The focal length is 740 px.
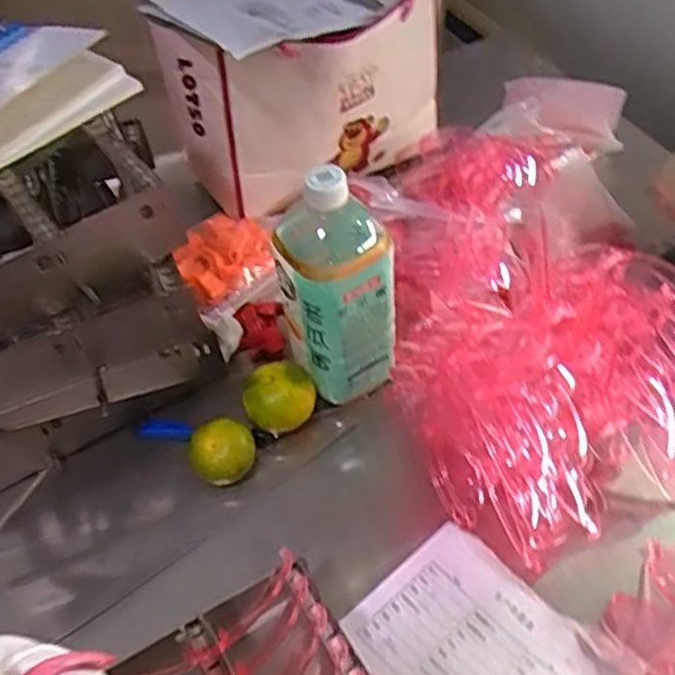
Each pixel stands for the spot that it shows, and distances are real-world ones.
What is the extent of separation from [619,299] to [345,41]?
35.8 centimetres

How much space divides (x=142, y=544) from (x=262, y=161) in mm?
408

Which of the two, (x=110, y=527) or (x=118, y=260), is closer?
(x=118, y=260)

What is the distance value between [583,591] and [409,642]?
0.186 metres

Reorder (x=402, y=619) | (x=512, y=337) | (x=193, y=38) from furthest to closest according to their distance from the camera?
(x=193, y=38), (x=402, y=619), (x=512, y=337)

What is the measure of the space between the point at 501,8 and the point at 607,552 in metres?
1.157

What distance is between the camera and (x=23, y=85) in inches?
22.37

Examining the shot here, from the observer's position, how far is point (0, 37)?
63.3 centimetres

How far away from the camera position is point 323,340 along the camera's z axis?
59.3cm

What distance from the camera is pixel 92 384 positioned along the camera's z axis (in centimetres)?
57.1

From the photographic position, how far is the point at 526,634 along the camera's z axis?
526 millimetres

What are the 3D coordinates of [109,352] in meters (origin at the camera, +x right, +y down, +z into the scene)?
(-0.165, 0.011, 0.545)

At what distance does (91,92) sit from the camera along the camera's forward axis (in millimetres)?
575

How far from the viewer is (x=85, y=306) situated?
529 millimetres

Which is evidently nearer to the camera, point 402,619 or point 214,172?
point 402,619

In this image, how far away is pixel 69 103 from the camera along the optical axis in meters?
0.562

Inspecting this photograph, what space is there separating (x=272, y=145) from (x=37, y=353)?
33.7cm

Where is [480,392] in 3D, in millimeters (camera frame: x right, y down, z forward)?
(91, 35, 467)

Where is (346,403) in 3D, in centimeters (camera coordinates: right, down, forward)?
(0.8, 6.0, 66.6)

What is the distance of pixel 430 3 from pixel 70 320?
48.6 centimetres

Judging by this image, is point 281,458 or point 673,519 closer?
point 673,519

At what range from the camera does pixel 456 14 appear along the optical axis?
1386 millimetres

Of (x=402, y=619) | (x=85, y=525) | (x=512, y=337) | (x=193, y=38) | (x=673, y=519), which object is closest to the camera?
(x=512, y=337)
